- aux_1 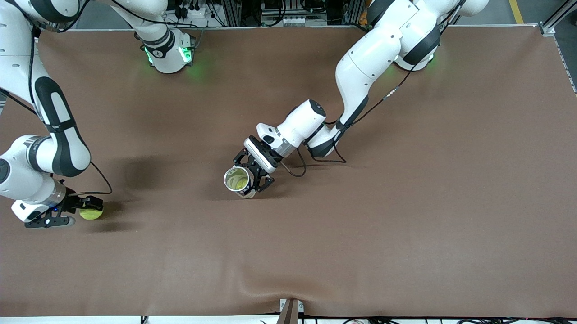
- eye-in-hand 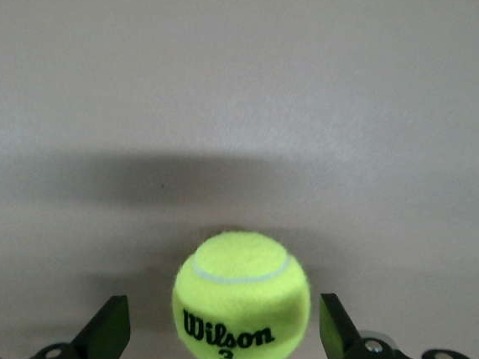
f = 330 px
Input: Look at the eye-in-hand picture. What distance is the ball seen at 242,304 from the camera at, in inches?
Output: About 5.3 inches.
